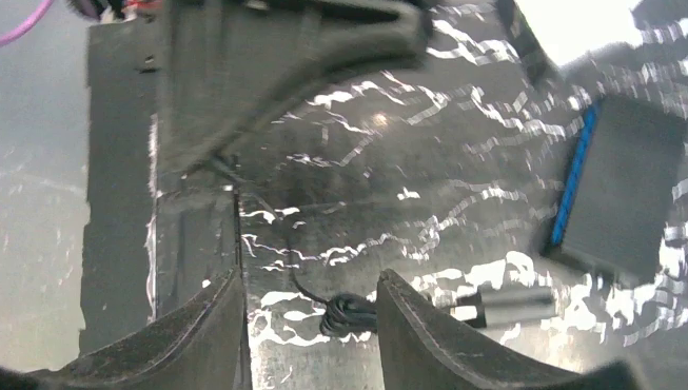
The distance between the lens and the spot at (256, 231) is 349 millimetres.
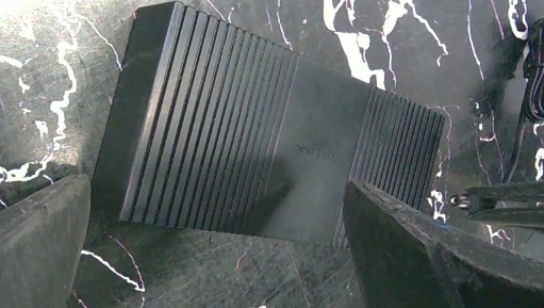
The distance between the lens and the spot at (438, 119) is 211 millimetres.
